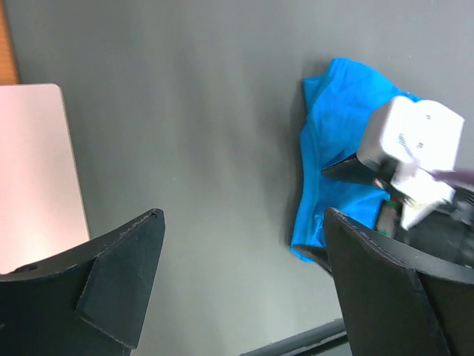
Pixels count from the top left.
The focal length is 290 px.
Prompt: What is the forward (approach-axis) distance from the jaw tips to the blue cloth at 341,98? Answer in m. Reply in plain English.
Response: To be level with the blue cloth at 341,98, the gripper must still advance 0.218 m.

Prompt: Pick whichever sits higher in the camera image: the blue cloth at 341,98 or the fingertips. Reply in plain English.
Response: The blue cloth at 341,98 is higher in the camera image.

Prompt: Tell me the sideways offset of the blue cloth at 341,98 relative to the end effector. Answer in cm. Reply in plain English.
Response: Measured left/right from the fingertips, the blue cloth at 341,98 sits 11.9 cm to the right.

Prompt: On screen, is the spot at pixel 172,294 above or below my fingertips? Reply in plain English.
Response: The spot at pixel 172,294 appears below the fingertips in the camera image.

